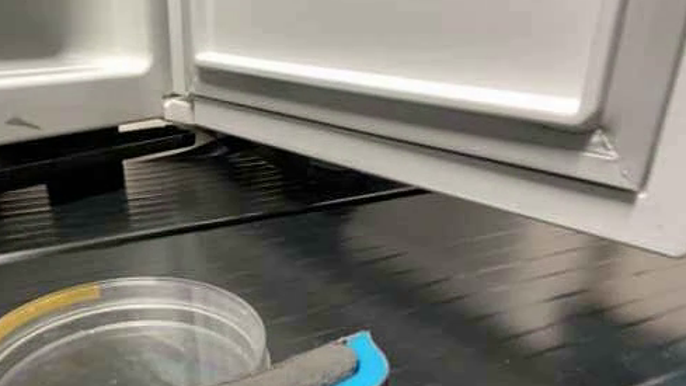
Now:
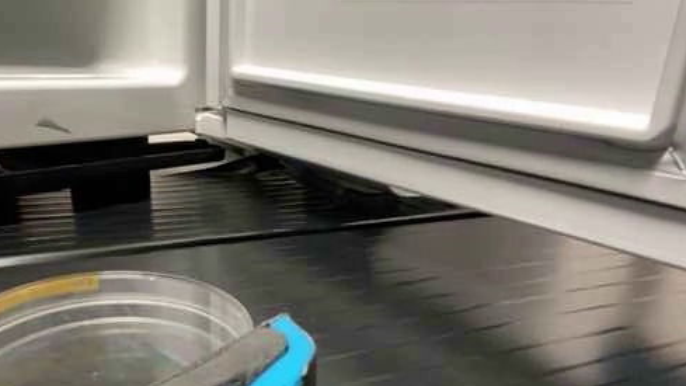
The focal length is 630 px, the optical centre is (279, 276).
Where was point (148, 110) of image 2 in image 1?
[116, 100]
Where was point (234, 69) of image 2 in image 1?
[198, 57]
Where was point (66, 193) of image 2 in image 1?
[42, 187]
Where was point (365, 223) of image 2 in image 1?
[332, 203]
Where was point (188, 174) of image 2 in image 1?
[160, 160]
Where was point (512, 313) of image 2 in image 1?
[474, 285]
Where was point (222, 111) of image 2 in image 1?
[189, 98]
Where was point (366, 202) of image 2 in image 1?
[332, 182]
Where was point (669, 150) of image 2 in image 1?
[598, 133]
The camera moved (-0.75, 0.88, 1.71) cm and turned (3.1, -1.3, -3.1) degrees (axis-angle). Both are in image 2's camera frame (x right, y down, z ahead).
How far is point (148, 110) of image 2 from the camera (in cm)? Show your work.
In image 1: (116, 100)
Lens distortion: small
Corrected for the turn = (116, 100) rotated by (-3.1, 1.3, 3.1) degrees = (142, 129)
Parallax in y = 129 - 110 = 19 px
Pixels from centre = 129 - 276 = -147 px
Depth = (focal length × move down - pixels from centre × move ahead) / parallax = (630 × 0.88 - (-147) × 1.71) / 19 = (554.4 - (-251.37)) / 19 = 805.77 / 19 = 42.4 cm
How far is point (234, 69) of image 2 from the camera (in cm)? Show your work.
In image 1: (198, 57)
Lens distortion: small
Corrected for the turn = (198, 57) rotated by (-3.1, 1.3, 3.1) degrees = (225, 91)
Parallax in y = 91 - 69 = 22 px
Pixels from centre = 91 - 276 = -185 px
Depth = (focal length × move down - pixels from centre × move ahead) / parallax = (630 × 0.88 - (-185) × 1.71) / 22 = (554.4 - (-316.35)) / 22 = 870.75 / 22 = 39.6 cm
